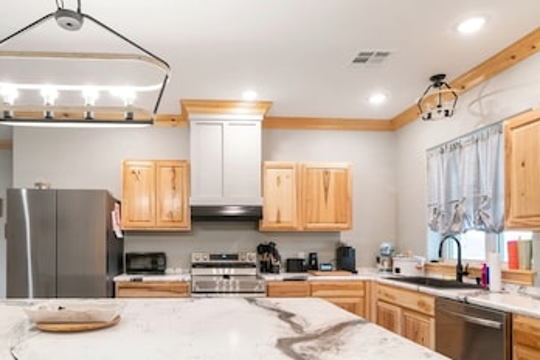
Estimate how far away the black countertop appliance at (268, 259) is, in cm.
438.7
